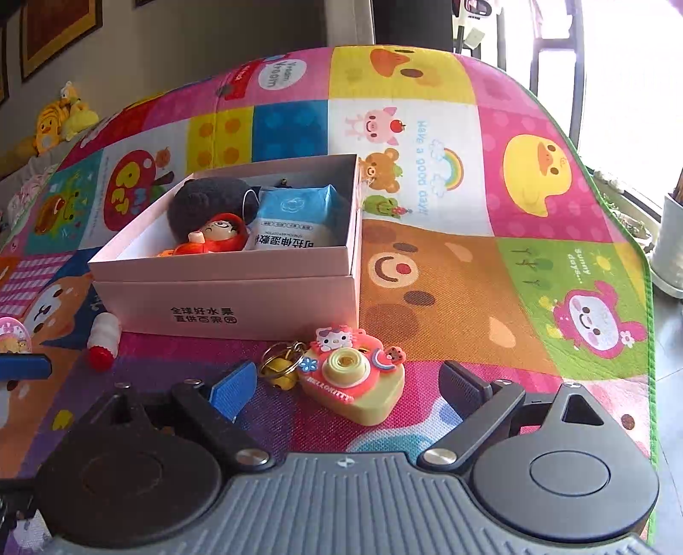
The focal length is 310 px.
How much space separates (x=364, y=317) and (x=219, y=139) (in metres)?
0.33

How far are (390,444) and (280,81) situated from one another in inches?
17.64

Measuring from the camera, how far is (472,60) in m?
0.39

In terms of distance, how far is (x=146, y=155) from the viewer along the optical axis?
1.258ft

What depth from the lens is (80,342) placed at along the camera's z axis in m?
0.21

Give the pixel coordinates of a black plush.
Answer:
(209,201)

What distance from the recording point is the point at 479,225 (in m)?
0.35

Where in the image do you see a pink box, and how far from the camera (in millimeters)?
[222,299], 185 millimeters

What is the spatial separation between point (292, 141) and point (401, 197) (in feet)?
0.52

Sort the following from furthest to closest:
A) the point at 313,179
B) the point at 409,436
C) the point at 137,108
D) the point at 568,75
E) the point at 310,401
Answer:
1. the point at 568,75
2. the point at 137,108
3. the point at 313,179
4. the point at 310,401
5. the point at 409,436

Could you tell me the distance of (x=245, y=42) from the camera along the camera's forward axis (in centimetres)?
91.6

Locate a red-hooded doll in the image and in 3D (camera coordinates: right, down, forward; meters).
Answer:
[214, 239], at (-0.107, -0.039, 0.240)

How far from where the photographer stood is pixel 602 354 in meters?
0.23

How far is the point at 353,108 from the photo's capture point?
14.40 inches

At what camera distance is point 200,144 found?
378 millimetres

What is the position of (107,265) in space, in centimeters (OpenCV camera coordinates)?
(-16.8, -1.6, 17.7)

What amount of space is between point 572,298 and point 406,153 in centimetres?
26.2

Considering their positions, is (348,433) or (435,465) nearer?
(435,465)

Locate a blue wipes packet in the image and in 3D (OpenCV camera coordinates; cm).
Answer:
(295, 218), at (-3.8, -5.1, 22.8)

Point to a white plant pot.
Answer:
(670, 248)

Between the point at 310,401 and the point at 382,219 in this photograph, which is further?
the point at 382,219

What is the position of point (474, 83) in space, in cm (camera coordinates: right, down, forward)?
(18.1, -29.2, 36.1)
